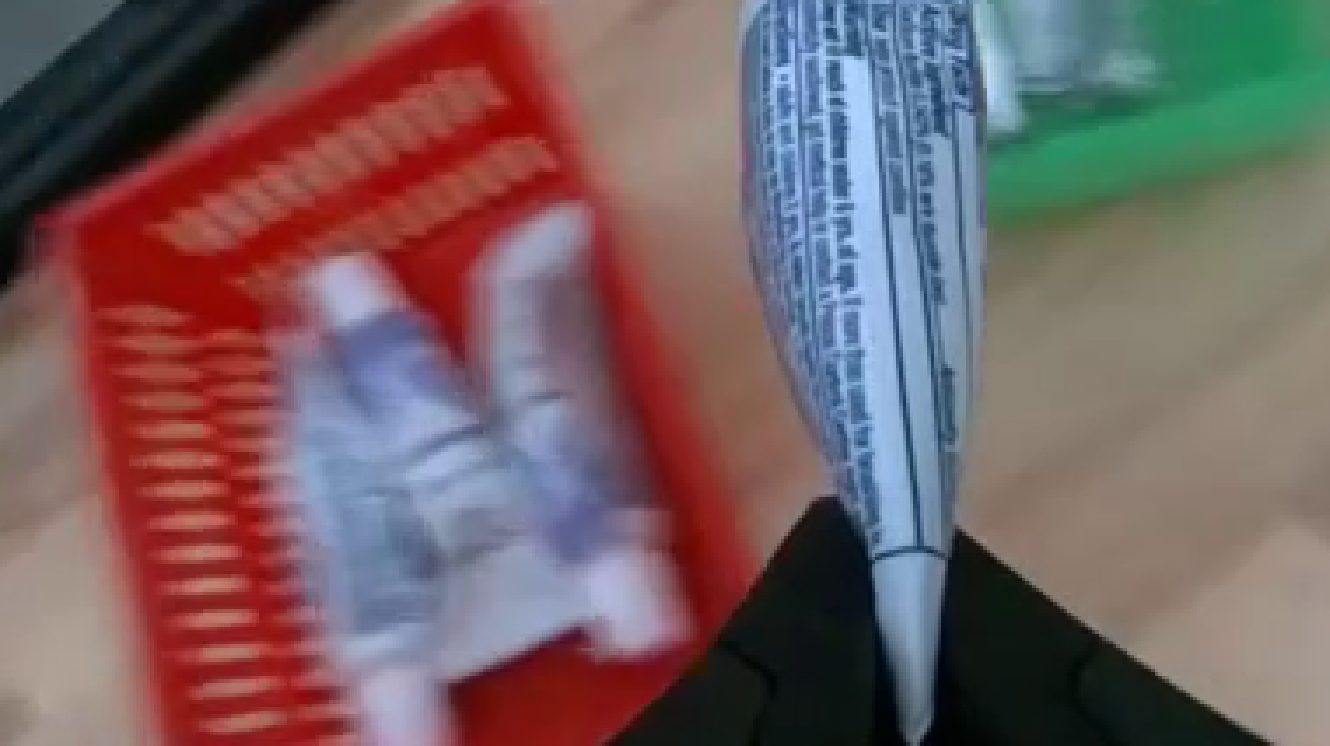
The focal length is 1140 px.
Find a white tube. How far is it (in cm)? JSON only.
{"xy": [862, 250], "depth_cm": 9.2}
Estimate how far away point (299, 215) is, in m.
0.247
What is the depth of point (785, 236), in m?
0.095
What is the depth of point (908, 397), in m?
0.089
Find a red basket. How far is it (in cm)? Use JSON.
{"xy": [243, 281], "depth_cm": 25.6}
